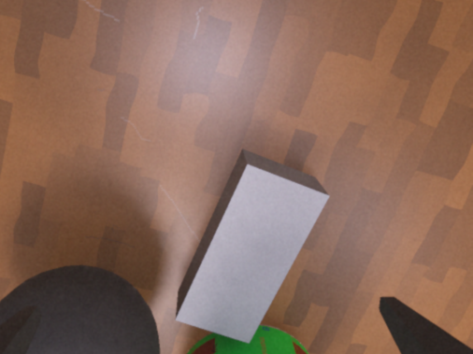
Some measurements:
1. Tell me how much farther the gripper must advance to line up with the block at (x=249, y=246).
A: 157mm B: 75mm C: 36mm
C
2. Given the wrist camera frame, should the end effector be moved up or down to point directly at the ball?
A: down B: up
A
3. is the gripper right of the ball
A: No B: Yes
B
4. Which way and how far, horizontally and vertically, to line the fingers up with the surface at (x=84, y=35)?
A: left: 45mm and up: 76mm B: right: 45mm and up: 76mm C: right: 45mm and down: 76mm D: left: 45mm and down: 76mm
A
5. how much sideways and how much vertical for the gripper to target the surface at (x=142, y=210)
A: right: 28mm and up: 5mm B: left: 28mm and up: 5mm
B
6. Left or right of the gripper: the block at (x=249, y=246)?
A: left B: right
B
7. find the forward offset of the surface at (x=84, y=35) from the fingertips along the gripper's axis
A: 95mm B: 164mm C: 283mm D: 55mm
D
